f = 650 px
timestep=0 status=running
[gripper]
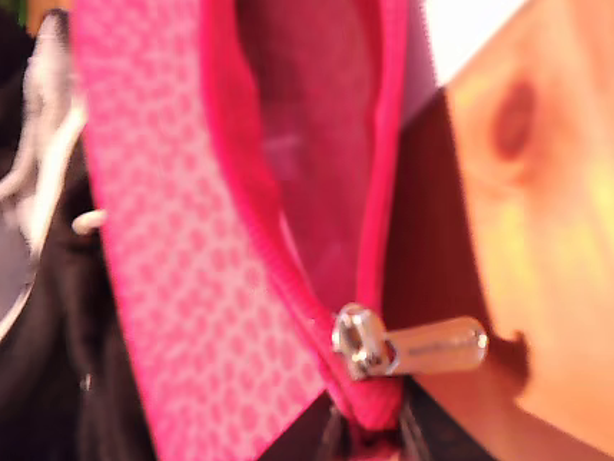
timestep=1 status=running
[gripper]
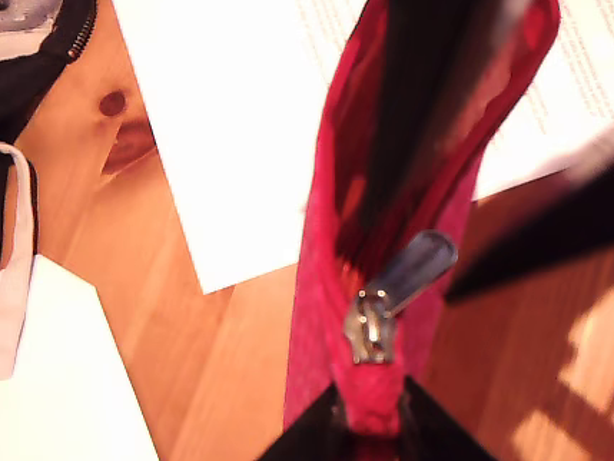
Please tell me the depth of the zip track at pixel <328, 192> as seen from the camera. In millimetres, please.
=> 144
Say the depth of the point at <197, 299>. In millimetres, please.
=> 342
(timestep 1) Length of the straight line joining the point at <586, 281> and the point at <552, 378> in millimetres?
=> 51
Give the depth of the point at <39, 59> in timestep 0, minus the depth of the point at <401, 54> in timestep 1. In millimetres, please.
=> 236
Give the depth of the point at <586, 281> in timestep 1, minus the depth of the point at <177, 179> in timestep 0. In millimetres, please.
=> 137
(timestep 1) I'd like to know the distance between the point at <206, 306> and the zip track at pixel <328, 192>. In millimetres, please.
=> 210
